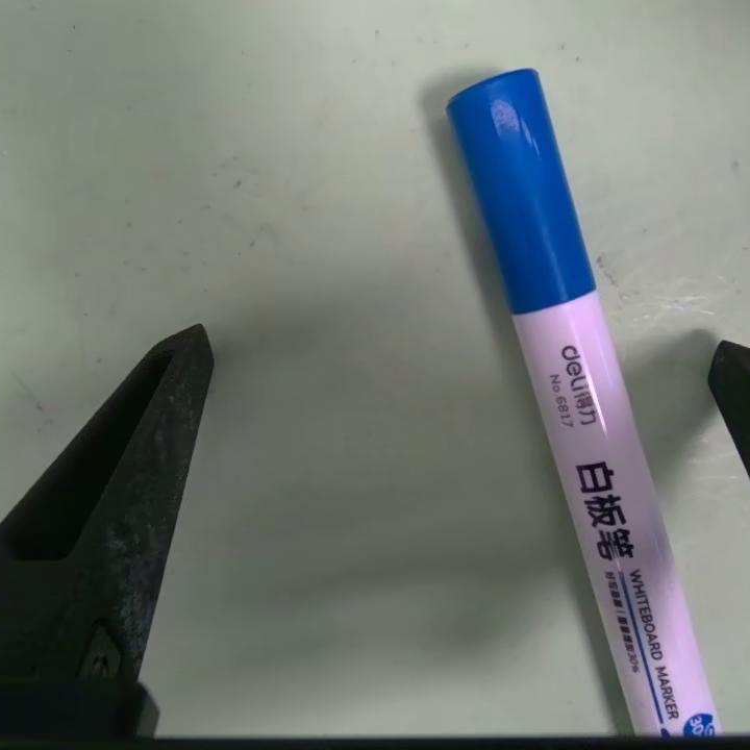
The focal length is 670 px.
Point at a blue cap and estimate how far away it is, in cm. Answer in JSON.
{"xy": [498, 107], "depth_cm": 10.7}
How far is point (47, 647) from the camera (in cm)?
6.5
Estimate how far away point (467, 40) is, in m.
0.119
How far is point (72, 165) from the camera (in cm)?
12.1
